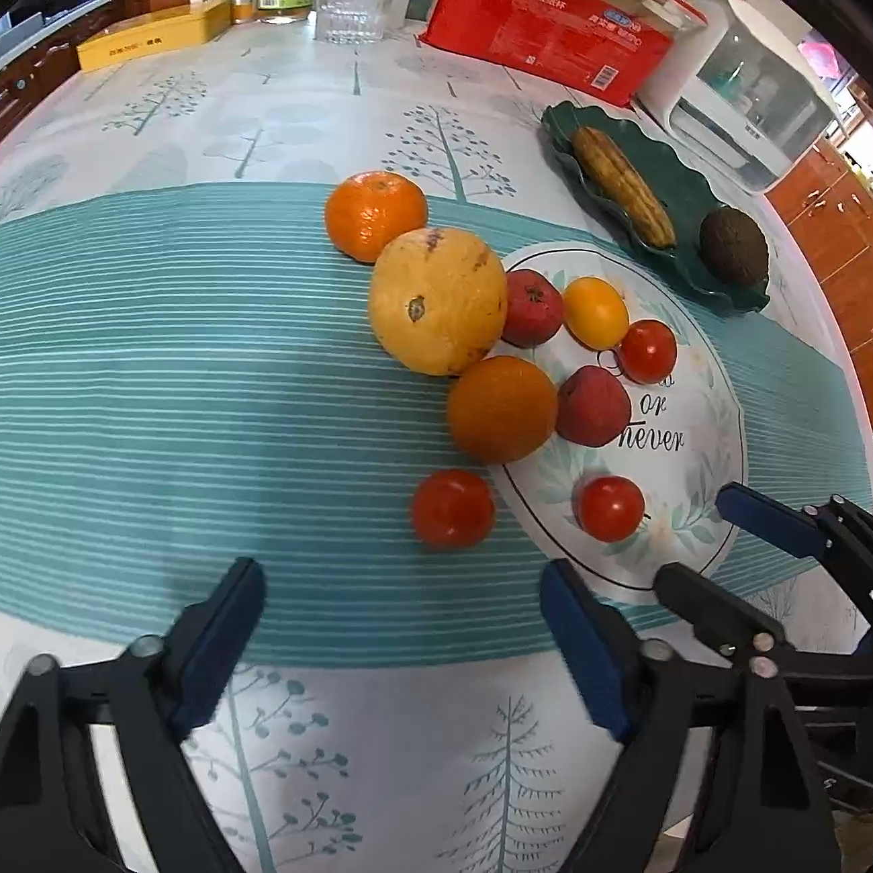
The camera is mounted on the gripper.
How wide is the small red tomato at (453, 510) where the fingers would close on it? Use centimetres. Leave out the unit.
2.7
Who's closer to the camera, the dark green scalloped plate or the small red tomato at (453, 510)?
small red tomato
